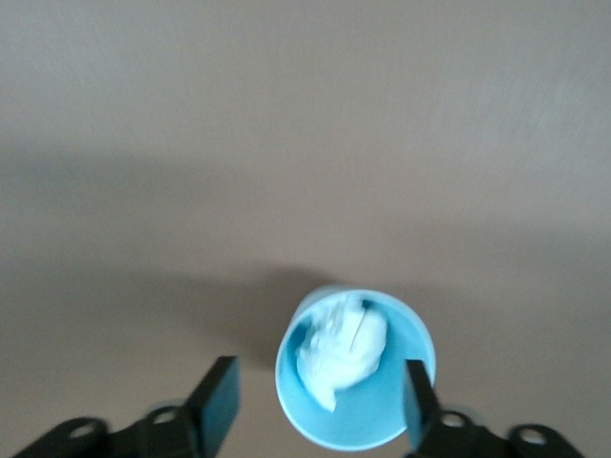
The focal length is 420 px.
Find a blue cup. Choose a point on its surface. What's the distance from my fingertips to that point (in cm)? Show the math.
Where the fingertips would meet: pixel (320, 392), depth ≈ 16.4 cm
Blue cup: pixel (370, 411), depth ≈ 23.2 cm
Forward = object depth - fingertip depth = 23.2 - 16.4 = 6.8 cm
Right of the fingertips ≈ 2.4 cm
Down from the fingertips ≈ 3.6 cm
Straight-line distance = √(forward² + right² + down²) = √(6.8² + 2.4² + 3.6²) = 8.1 cm
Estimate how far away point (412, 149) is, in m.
0.252
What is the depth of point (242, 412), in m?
0.285
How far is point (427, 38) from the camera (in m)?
0.239
